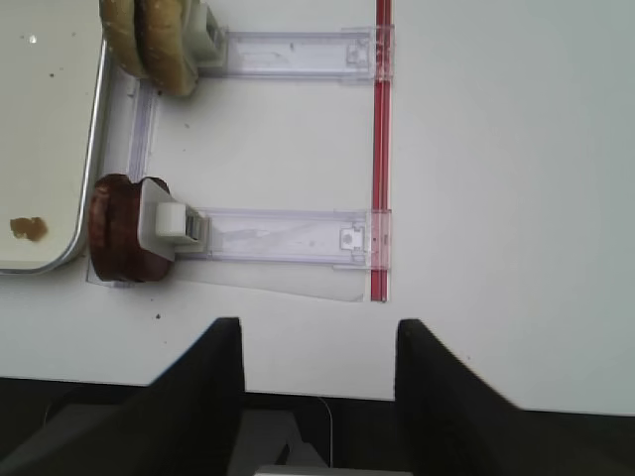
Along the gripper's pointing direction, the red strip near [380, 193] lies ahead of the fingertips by 20.1 cm.
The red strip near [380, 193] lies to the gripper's right.
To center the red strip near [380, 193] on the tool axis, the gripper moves 4.1 cm right and 2.4 cm down.
